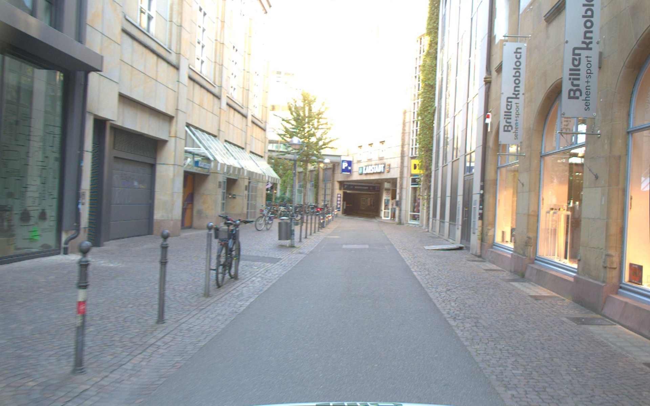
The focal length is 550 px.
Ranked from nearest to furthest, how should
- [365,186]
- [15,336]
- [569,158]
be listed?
1. [15,336]
2. [569,158]
3. [365,186]

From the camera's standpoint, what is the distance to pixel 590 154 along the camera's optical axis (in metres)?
8.60

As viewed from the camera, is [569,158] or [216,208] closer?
[569,158]

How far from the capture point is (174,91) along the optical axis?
18266mm

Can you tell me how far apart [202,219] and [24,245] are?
12033 millimetres

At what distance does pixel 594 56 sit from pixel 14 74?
1031 centimetres

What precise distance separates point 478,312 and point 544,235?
4592mm

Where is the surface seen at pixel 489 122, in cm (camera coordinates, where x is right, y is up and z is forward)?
(456, 212, 1570)

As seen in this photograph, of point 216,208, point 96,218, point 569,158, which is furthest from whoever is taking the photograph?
point 216,208

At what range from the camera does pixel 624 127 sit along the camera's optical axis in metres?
7.67

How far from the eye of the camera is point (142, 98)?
15698 mm

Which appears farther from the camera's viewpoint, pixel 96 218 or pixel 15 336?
pixel 96 218

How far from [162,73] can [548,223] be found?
1208 cm

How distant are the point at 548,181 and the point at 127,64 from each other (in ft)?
36.0

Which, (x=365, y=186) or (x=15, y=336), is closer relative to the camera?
(x=15, y=336)

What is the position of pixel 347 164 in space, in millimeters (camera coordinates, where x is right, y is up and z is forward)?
(1529, 3028, 48841)

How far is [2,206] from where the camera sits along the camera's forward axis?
11938mm

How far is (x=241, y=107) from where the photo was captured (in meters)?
27.8

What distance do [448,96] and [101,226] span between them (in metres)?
16.2

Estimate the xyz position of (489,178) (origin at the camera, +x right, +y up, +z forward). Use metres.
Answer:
(4.59, 0.58, 15.77)

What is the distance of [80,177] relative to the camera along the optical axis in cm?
1201

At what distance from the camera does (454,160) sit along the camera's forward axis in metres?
22.1

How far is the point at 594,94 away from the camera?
8.12 metres
